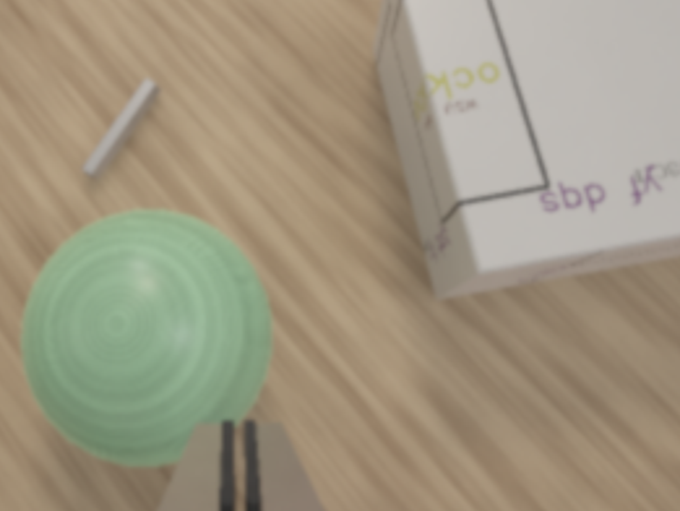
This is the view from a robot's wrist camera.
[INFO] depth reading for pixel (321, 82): 23 cm
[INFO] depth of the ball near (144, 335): 15 cm
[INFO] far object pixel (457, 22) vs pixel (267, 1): pixel (267, 1)
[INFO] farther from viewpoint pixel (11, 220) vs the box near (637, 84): pixel (11, 220)
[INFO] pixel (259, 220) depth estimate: 23 cm
